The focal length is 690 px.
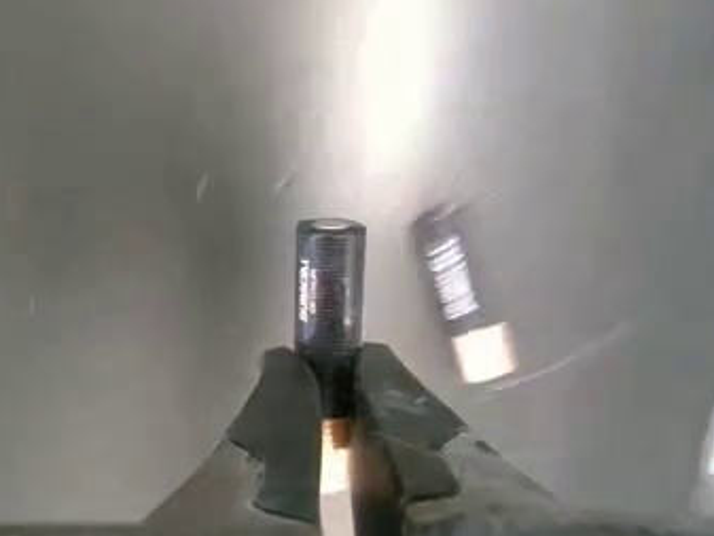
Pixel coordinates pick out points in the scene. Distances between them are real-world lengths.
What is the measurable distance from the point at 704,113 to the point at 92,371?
6.68 inches

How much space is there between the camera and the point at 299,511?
61 mm

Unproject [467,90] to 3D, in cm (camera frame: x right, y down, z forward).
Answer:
(2.6, -4.4, 17.7)

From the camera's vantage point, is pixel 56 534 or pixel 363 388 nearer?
pixel 56 534

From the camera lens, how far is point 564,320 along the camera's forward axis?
0.193 meters

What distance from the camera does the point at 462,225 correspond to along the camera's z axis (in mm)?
183

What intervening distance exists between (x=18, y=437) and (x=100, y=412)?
2.4 cm

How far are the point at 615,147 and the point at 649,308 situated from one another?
1.73 inches

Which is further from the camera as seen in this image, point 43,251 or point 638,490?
point 638,490

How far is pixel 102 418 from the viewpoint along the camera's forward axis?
0.573 ft

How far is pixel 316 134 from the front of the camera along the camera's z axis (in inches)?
6.76

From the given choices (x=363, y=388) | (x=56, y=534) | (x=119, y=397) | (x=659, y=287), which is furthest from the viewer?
(x=659, y=287)

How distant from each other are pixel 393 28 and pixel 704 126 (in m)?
0.084

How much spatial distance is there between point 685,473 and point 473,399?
65 mm

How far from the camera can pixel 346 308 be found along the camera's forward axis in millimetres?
114

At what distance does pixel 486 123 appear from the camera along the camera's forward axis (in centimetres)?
17.9

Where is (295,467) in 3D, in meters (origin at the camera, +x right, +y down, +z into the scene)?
(-0.006, 0.020, 0.069)

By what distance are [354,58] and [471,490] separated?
12.7 centimetres

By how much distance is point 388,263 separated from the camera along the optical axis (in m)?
0.181

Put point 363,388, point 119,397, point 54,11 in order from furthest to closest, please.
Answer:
point 119,397, point 54,11, point 363,388

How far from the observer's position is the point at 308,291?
114mm

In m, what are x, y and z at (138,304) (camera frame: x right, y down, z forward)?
(-0.056, 0.009, 0.171)
